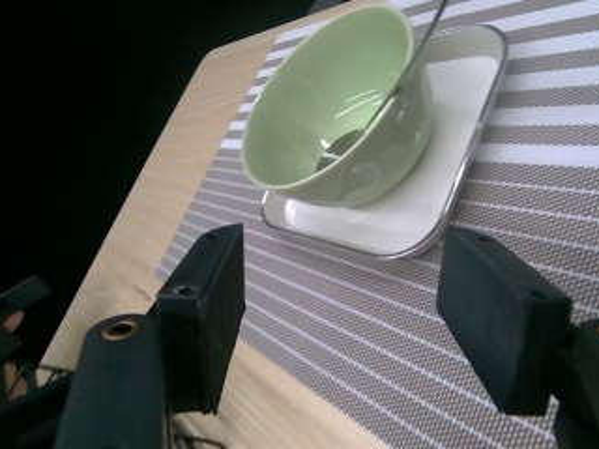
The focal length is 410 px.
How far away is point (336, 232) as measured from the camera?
0.263m

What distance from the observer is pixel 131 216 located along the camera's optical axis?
0.536 metres

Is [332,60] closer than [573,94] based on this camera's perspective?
No

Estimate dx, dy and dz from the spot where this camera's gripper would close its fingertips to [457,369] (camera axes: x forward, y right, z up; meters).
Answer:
(0.070, 0.061, -0.059)

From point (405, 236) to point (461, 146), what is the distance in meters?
0.060

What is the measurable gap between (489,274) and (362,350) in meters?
0.151

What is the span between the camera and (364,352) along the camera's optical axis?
0.714 feet

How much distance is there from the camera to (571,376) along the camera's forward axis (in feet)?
0.207

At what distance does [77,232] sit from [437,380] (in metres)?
1.119

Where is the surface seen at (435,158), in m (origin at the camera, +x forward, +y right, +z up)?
(0.237, 0.079, 0.039)

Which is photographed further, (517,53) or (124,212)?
(124,212)

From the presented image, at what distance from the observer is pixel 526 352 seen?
2.77 inches

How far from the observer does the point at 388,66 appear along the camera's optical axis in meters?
0.251

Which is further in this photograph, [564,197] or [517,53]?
[517,53]

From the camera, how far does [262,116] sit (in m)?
0.272

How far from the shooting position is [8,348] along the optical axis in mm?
341

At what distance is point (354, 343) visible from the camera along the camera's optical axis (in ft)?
0.737

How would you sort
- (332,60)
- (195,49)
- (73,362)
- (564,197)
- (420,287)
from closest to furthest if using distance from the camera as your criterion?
(564,197)
(420,287)
(332,60)
(73,362)
(195,49)

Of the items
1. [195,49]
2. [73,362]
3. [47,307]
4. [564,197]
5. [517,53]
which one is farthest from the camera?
[195,49]

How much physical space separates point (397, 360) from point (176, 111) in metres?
0.506

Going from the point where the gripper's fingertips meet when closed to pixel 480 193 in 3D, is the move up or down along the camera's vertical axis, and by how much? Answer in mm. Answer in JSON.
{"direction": "up", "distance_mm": 23}

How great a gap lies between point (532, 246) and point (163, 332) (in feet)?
0.561

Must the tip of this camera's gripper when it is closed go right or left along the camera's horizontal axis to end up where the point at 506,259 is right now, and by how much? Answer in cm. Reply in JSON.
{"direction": "right", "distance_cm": 3.2}

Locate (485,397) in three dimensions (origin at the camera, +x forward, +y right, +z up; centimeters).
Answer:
(17.0, 7.8, -7.3)

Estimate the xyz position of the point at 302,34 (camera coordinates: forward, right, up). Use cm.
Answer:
(42.5, 0.3, 19.9)

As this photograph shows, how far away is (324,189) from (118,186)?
1065 millimetres

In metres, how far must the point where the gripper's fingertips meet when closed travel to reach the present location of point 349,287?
0.136
